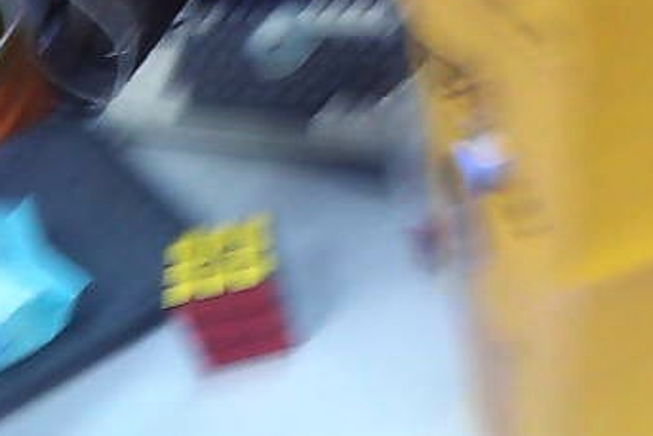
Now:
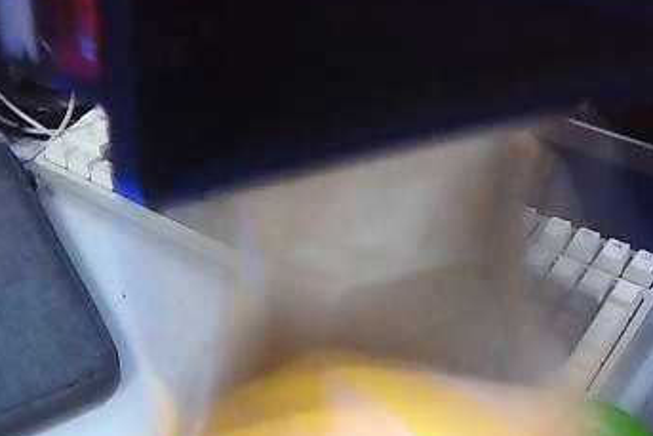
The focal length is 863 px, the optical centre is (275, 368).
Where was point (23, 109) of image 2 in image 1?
[80, 89]
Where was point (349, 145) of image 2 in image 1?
moved
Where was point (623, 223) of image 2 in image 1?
out of view
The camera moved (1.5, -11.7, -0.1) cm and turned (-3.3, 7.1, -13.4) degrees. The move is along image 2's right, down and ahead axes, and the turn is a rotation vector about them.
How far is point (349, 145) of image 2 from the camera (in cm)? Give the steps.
Same point in image 1: it moved, so can't triangulate
Estimated depth: about 13.1 cm
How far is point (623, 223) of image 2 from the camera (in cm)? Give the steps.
Same point in image 1: out of view, so can't triangulate
Estimated depth: about 60.2 cm
